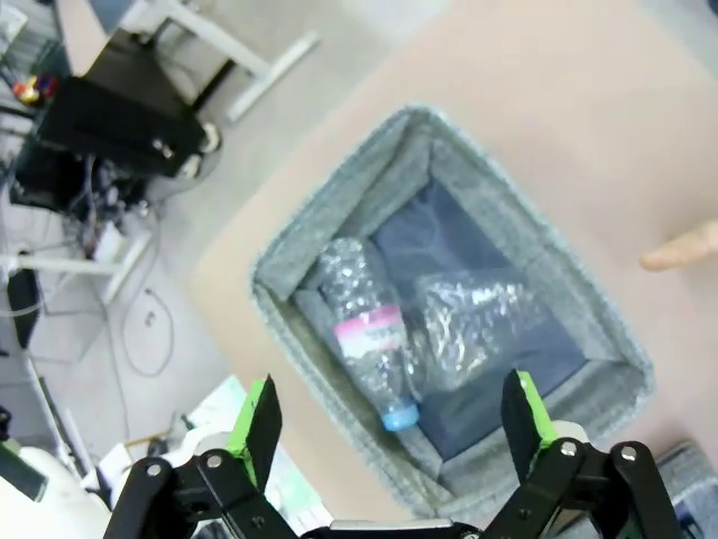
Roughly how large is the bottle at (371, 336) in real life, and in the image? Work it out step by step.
Real size ≈ 17.5 cm
Edges: (342, 238), (399, 430)
Apparent size = √((399 - 342)² + (430 - 238)²) = 200 px
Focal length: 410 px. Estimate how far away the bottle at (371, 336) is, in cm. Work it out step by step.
Depth = focal length · real size / apparent size = 410 · 17.5 / 200 = 35.9 cm
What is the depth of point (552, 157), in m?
0.330
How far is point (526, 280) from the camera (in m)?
0.332
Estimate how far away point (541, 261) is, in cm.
32.0
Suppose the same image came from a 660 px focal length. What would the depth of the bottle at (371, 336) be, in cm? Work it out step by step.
Depth = focal length · real size / apparent size = 660 · 17.5 / 200 = 57.8 cm
